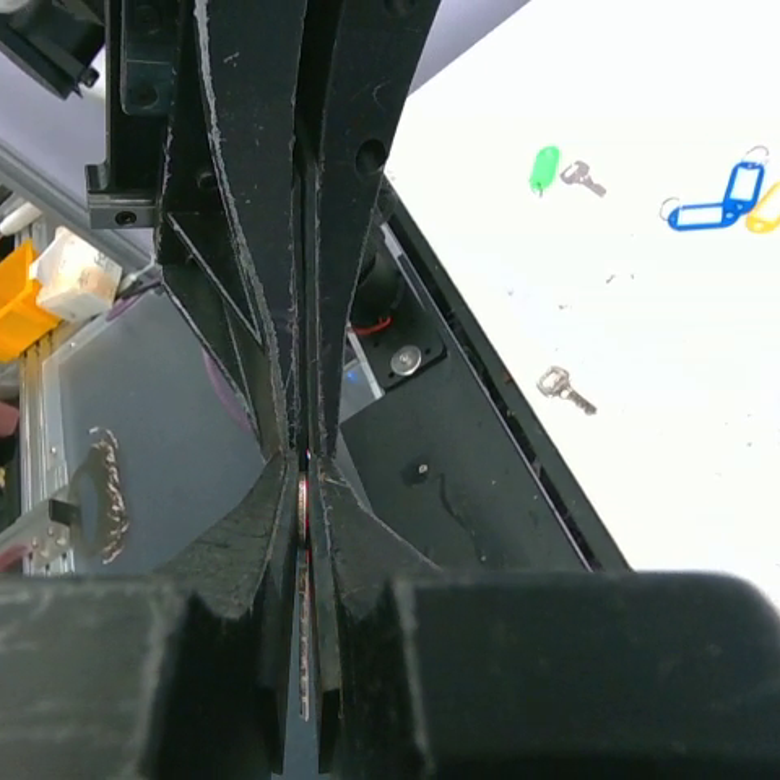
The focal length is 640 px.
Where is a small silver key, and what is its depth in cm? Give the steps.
Location: (554, 382)
Edge pixels: (546, 374), (586, 414)
Span in the image = sqrt((586 - 546)**2 + (414 - 374)**2) = 57 px
Physical span ~ 4.5 cm
Depth = focal length * physical span / span in the image = 640 * 4.5 / 57 = 50.5 cm
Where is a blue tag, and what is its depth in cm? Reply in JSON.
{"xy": [699, 215], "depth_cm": 50.0}
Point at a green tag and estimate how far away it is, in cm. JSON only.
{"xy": [548, 161], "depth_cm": 60.0}
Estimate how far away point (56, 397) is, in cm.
90.4
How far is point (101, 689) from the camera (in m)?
0.030
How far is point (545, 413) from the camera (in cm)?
50.6
